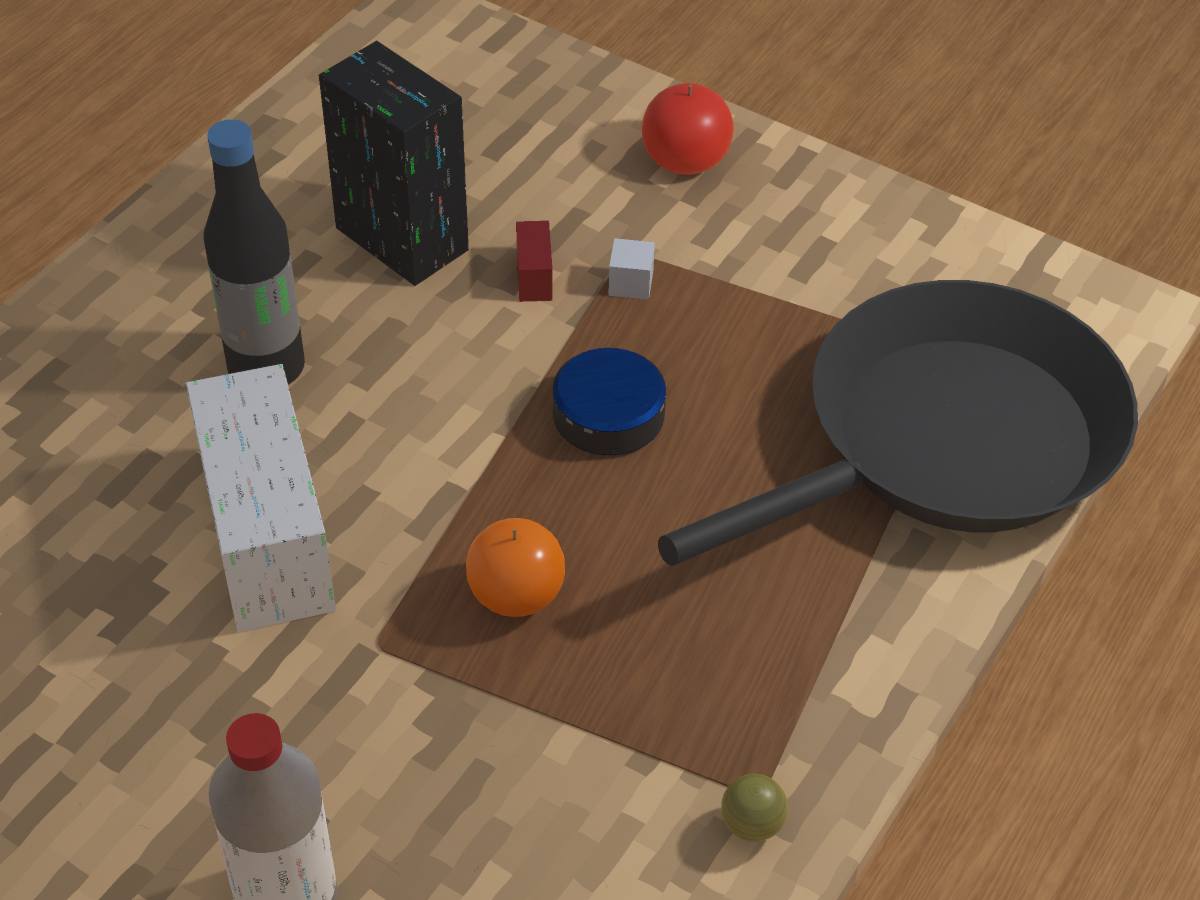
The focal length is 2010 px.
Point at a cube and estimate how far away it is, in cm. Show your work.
Pixel: (631, 268)
Edge pixels: (628, 297), (633, 240)
Span in the image = √((633 - 628)² + (297 - 240)²) = 57 px
Real span ≈ 4.5 cm
Distance = focal length · real span / span in the image = 2010 · 4.5 / 57 = 158.7 cm
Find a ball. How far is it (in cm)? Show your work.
Pixel: (754, 807)
Edge pixels: (754, 774), (754, 841)
Span in the image = 841 - 774 = 67 px
Real span ≈ 4.2 cm
Distance = focal length · real span / span in the image = 2010 · 4.2 / 67 = 126.0 cm
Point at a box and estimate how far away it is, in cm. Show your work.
Pixel: (396, 161)
Edge pixels: (385, 46), (412, 284)
Span in the image = √((412 - 385)² + (284 - 46)²) = 240 px
Real span ≈ 18.9 cm
Distance = focal length · real span / span in the image = 2010 · 18.9 / 240 = 158.3 cm
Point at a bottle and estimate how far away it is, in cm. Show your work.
Pixel: (271, 817)
Edge pixels: (214, 820), (322, 801)
Span in the image = √((322 - 214)² + (820 - 801)²) = 110 px
Real span ≈ 6.2 cm
Distance = focal length · real span / span in the image = 2010 · 6.2 / 110 = 113.3 cm
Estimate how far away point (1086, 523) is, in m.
2.503
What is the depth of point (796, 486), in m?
1.418
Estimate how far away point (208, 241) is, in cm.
144.6
